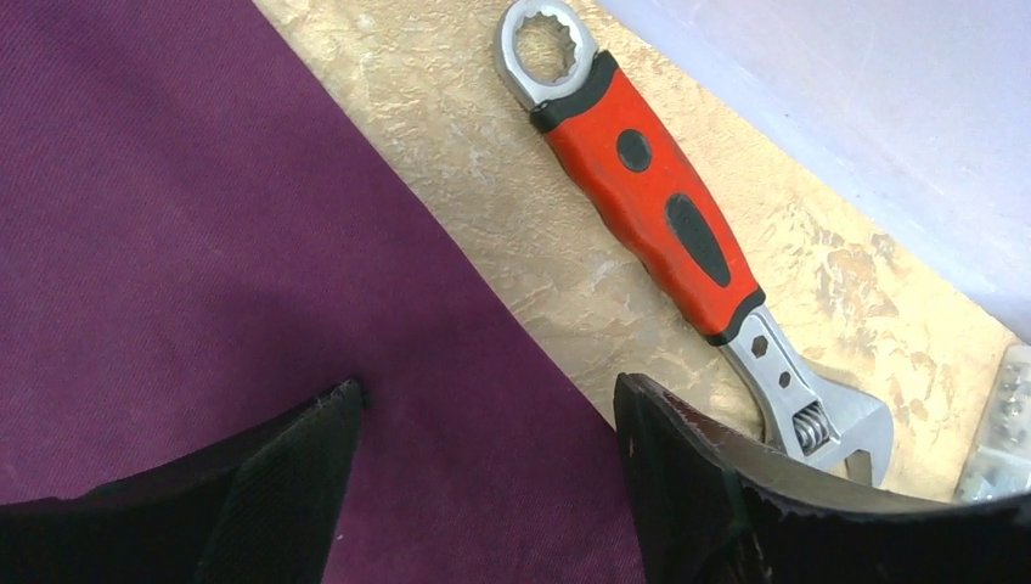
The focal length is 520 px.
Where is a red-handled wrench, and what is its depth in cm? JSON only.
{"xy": [657, 207], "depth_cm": 17.1}
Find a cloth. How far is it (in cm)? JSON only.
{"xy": [243, 243], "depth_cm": 13.8}
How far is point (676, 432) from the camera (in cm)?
9.8
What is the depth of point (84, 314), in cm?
12.5
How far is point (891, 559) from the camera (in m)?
0.048
